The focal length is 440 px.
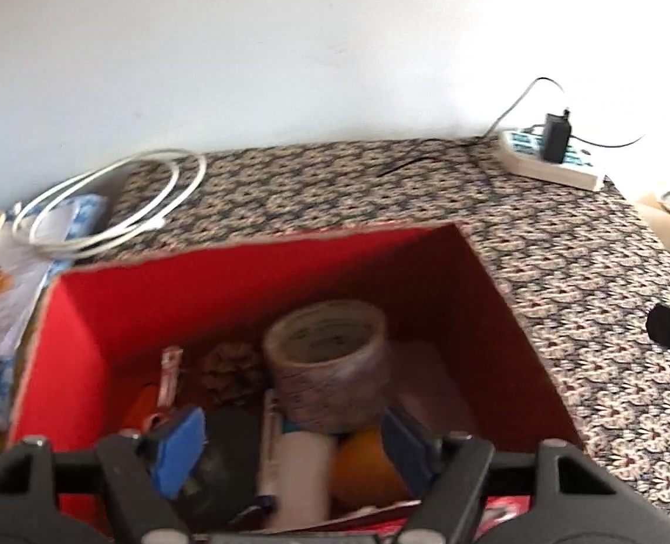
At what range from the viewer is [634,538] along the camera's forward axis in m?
0.049

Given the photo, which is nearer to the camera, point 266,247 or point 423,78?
point 266,247

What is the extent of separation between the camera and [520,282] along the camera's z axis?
437 millimetres

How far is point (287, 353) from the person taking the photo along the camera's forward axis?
0.305 m

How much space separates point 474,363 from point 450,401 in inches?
1.50

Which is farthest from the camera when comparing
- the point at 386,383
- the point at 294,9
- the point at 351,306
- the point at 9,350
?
the point at 294,9

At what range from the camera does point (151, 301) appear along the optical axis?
11.28 inches

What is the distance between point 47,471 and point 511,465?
101 millimetres

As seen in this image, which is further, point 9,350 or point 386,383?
point 9,350

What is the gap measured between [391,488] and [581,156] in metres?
0.591

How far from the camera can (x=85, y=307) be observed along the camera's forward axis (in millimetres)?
274

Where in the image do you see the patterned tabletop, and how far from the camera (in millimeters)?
(623, 330), 390 millimeters

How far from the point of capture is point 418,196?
54.5cm

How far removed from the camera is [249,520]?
9.04 inches

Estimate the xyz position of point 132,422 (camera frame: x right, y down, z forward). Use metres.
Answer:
(-0.154, 0.114, 0.293)

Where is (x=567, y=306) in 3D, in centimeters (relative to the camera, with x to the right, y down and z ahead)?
(24.6, 3.2, 41.3)

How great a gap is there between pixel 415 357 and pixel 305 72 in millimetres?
444

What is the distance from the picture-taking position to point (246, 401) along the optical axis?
12.20 inches
